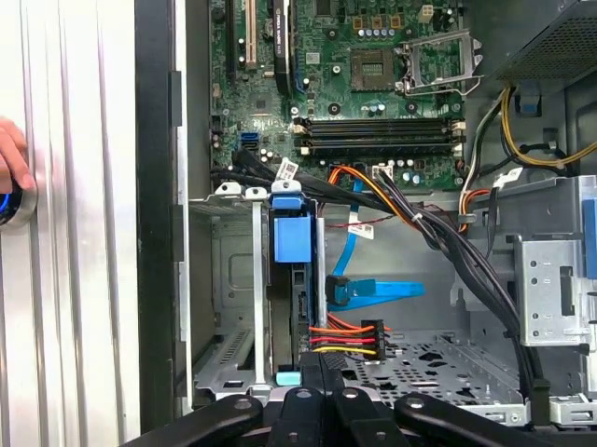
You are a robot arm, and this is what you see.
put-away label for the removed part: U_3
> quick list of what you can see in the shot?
open computer case, motherboard, memory slots, cable bundles, blue cable, black gripper, part of a hand
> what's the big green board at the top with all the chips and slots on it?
computer motherboard
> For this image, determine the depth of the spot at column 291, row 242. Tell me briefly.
21.8 cm.
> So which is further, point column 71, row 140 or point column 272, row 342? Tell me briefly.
That would be point column 71, row 140.
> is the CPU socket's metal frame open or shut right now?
open
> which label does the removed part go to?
U_3
